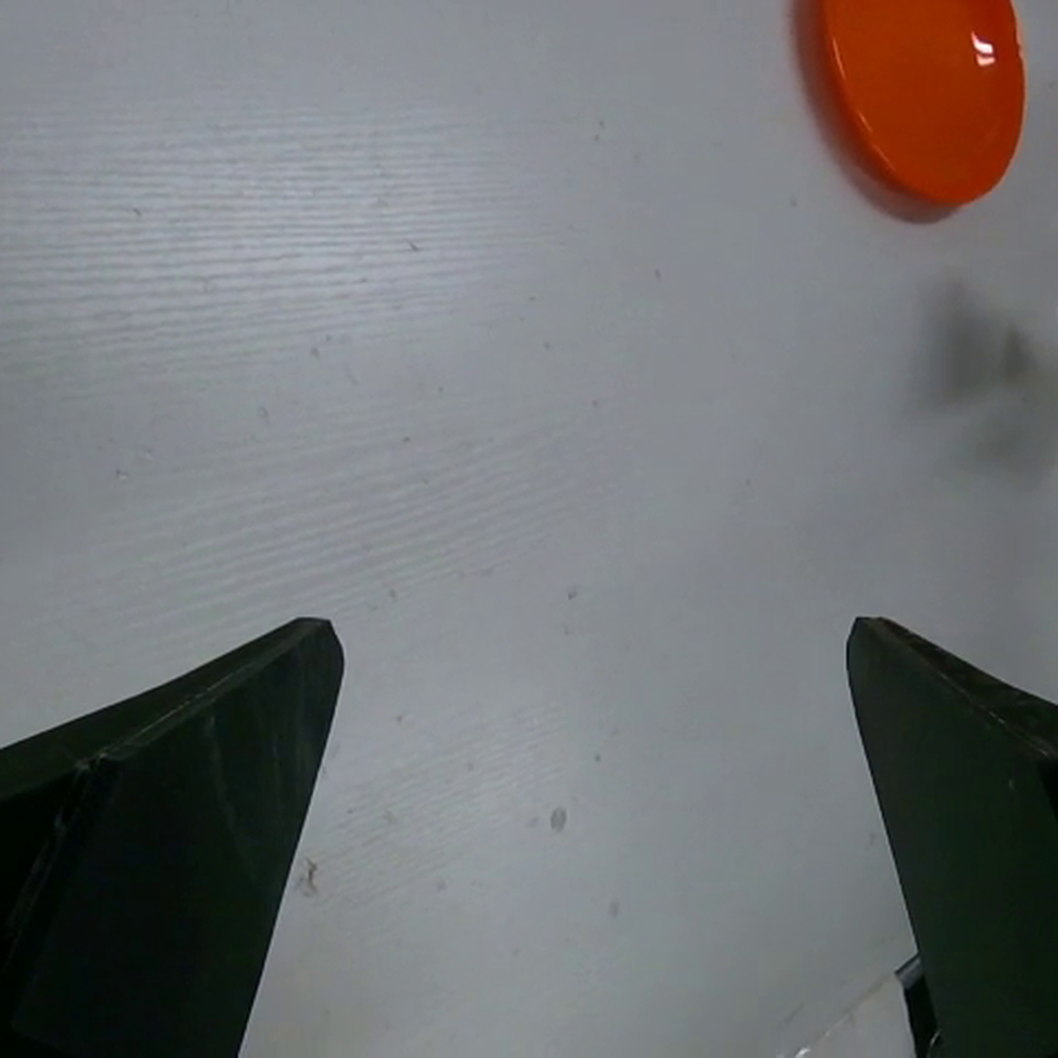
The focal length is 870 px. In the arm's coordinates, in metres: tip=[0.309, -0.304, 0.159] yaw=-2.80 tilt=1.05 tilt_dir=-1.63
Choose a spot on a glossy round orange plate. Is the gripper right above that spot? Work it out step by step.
Glossy round orange plate: at (929, 71)
Going straight down, the gripper lands at: (344, 608)
Gap right in the picture ~ 0.280 m
Gap up in the picture ~ 0.258 m
Picture right, in the arm's axes = (cos(yaw), sin(yaw)) = (cos(-2.80), sin(-2.80)) = (-0.942, -0.335)
Picture up, in the arm's axes = (-sin(yaw), cos(yaw)) = (0.335, -0.942)
Move = gap right * picture right + gap up * picture up = 0.280 * (-0.942, -0.335) + 0.258 * (0.335, -0.942) = (-0.177, -0.337) m
New position = tip + move = (0.309, -0.304) + (-0.177, -0.337) = (0.132, -0.641) m
Length of the move = sqrt((-0.177)**2 + (-0.337)**2) = 0.381 m
Lined up (within 0.02 m)? 0.381 >= 0.02, so no
